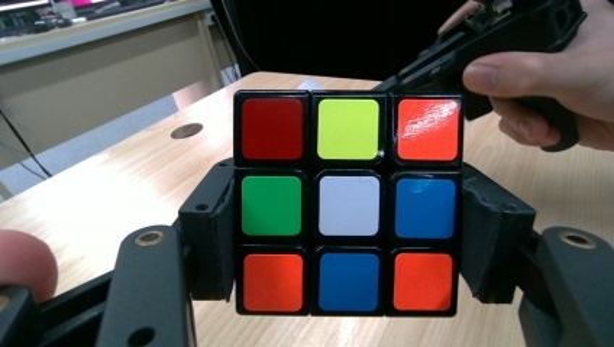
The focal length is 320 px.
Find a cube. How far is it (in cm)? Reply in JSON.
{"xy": [348, 203], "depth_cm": 8.1}
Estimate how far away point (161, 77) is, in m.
1.63
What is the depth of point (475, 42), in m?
0.18
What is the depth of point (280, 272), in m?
0.08
